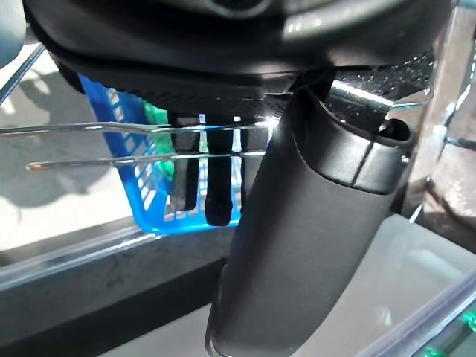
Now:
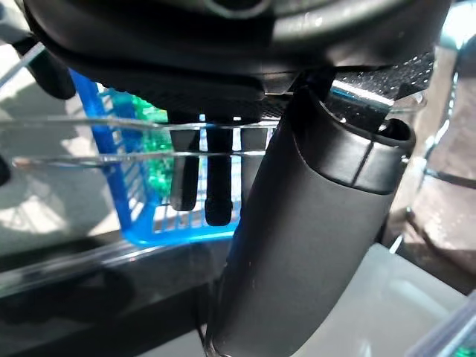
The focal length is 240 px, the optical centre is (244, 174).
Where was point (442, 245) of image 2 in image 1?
[463, 212]
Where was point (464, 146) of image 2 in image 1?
out of view
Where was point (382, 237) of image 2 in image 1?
[401, 208]
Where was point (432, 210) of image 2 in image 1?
[452, 179]
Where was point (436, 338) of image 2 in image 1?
[452, 296]
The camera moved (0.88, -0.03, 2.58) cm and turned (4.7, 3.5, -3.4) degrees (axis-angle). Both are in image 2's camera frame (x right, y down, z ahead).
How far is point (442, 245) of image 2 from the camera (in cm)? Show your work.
Match in image 1: (463, 212)
Lens distortion: small
Corrected for the turn = (463, 212) rotated by (-4.7, -3.5, 3.4) degrees = (438, 242)
Parallax in x = 438 − 442 = -4 px, too small to triangulate
Depth by eye ≈ 82.4 cm
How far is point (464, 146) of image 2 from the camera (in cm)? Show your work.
Match in image 1: out of view, so can't triangulate
Depth by eye ≈ 72.6 cm
